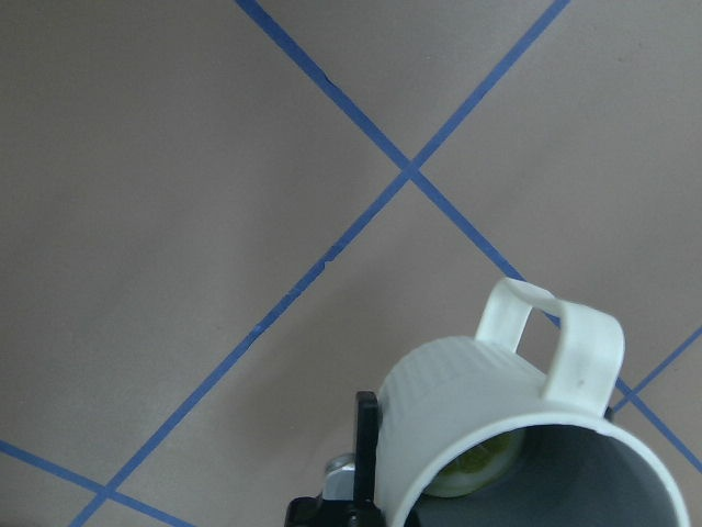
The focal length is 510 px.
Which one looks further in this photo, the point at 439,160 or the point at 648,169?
the point at 648,169

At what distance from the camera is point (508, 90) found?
0.410m

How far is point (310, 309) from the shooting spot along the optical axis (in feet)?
1.455

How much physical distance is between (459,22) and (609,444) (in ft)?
1.032

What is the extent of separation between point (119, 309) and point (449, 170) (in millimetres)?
288

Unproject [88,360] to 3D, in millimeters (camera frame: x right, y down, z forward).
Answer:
(-213, 76, 412)

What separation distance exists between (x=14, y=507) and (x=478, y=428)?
18.64 inches

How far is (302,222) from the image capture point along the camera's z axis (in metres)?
0.411

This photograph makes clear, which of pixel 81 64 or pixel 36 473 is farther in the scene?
pixel 36 473

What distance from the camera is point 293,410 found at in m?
0.480

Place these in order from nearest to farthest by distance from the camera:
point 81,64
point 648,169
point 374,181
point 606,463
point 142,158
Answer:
point 606,463 → point 81,64 → point 142,158 → point 374,181 → point 648,169

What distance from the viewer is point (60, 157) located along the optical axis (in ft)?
1.153

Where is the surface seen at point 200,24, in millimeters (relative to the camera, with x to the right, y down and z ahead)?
(-101, -162, 341)

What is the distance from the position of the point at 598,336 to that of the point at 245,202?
0.938 ft

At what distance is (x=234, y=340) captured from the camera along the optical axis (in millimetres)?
437

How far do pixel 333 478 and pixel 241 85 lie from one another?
27.1 cm

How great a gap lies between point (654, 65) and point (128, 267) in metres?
0.463

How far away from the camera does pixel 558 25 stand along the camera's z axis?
40.0cm

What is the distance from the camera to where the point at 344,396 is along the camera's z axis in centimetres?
48.9

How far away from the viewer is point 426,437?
173 millimetres

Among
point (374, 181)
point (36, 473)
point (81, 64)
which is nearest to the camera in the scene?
point (81, 64)

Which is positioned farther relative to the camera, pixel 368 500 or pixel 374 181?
pixel 374 181

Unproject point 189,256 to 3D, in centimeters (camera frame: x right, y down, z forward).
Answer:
(-12.7, -0.8, 39.9)
